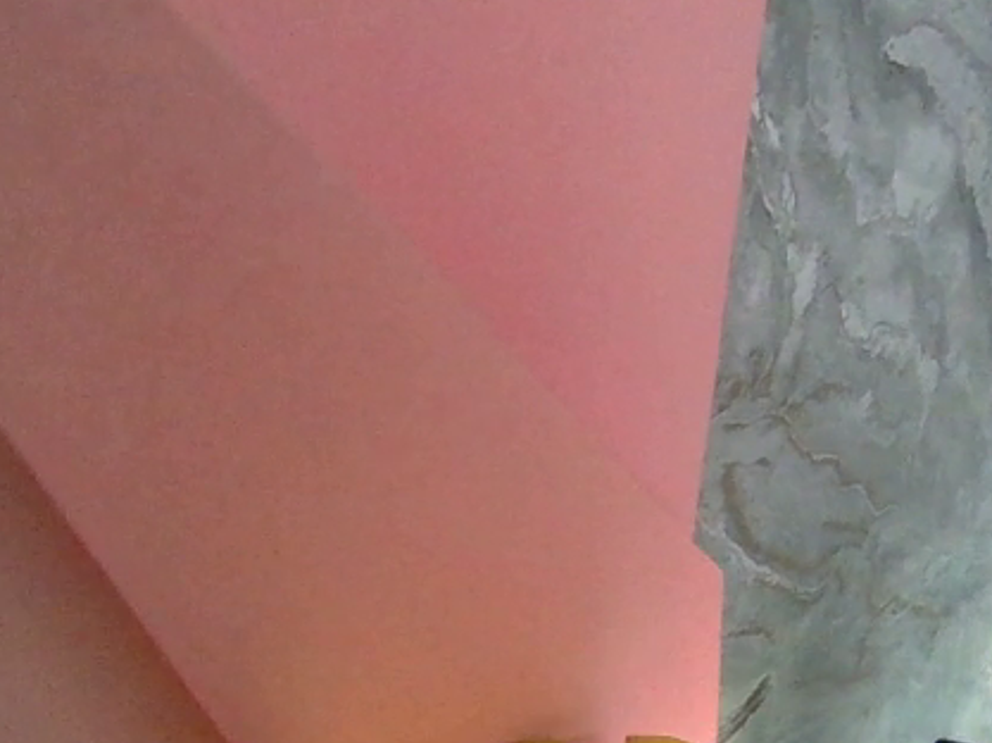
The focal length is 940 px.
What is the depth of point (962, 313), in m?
0.179
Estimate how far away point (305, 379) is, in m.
0.067
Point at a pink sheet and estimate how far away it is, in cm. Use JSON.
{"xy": [372, 541], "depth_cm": 7.5}
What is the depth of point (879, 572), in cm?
18.6
